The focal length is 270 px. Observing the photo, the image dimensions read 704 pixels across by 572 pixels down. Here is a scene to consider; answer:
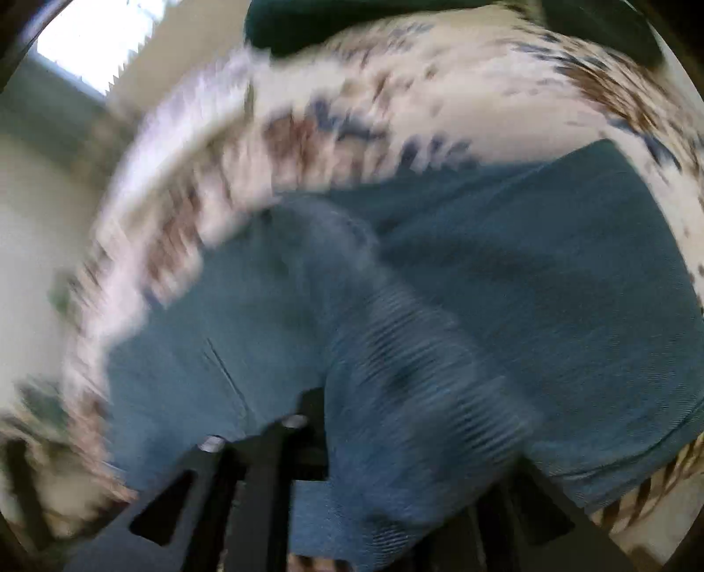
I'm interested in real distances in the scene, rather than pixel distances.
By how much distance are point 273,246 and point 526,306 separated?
0.571ft

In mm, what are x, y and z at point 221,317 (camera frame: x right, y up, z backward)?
(-102, -18, -201)

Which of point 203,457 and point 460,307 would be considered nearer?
point 203,457

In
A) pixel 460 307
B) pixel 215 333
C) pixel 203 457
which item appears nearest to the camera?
pixel 203 457

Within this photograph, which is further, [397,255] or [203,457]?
[397,255]

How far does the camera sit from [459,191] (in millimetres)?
169

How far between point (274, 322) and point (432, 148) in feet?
0.572

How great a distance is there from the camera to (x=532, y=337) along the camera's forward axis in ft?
0.401

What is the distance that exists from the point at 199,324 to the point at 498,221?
24.4 centimetres

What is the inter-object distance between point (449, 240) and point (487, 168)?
6.8cm

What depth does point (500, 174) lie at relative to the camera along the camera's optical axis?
0.157 meters

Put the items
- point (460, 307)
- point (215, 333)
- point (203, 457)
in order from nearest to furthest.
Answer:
point (203, 457) < point (460, 307) < point (215, 333)

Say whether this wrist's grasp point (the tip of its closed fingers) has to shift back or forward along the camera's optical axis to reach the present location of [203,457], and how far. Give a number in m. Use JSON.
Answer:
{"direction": "back", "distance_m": 0.070}

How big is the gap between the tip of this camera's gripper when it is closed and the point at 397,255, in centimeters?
7.3

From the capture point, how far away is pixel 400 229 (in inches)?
6.58

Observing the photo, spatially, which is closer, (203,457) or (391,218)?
(203,457)

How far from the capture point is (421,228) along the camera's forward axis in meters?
0.164

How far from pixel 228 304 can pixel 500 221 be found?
8.18 inches

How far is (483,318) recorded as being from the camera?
13.1 centimetres

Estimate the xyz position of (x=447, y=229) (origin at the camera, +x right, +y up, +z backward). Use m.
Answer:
(0.061, 0.041, -0.160)

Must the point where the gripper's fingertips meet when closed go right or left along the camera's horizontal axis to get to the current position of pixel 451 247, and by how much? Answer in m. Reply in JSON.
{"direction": "right", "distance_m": 0.061}

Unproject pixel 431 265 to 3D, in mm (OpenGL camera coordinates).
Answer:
(48, 17, -153)

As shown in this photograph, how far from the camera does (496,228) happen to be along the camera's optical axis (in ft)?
0.496

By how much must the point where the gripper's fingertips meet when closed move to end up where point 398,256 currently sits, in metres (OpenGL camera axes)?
(0.028, 0.060, -0.031)

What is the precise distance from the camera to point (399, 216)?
0.559 ft

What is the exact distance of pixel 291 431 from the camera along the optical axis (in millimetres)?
75

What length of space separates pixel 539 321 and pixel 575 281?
0.131 ft
